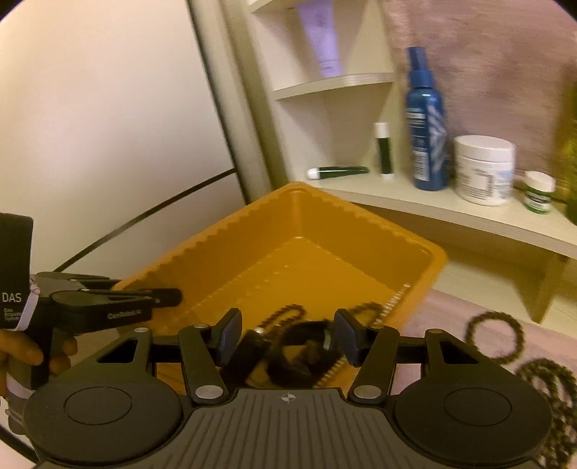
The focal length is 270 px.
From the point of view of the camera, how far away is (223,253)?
293 mm

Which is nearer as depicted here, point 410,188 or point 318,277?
point 410,188

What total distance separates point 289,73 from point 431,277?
290 mm

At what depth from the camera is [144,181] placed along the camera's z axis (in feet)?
1.394

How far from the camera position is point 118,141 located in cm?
37.3

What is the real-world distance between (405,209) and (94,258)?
48.9 cm

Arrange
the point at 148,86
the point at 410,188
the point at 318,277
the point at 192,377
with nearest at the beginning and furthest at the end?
the point at 192,377
the point at 410,188
the point at 318,277
the point at 148,86

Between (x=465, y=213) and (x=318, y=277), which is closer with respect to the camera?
(x=465, y=213)

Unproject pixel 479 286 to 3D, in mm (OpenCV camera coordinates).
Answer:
(220, 47, 250)

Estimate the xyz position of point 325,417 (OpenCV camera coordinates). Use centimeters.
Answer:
(0.8, 3.6, 4.8)

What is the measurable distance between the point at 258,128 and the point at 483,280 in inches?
17.31

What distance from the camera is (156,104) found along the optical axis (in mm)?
395

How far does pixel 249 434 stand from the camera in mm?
43

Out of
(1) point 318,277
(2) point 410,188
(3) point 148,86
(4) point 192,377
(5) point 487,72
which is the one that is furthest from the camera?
(3) point 148,86

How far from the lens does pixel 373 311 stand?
0.838 ft

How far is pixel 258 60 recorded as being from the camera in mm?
268

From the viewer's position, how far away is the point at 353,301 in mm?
271

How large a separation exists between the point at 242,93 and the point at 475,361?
1.623ft

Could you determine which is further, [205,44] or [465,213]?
[205,44]

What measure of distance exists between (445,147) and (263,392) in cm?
27.4

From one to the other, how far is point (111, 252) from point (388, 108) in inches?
19.58

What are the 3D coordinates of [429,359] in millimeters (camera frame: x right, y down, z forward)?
(42, 33, 67)

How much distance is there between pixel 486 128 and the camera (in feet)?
0.667
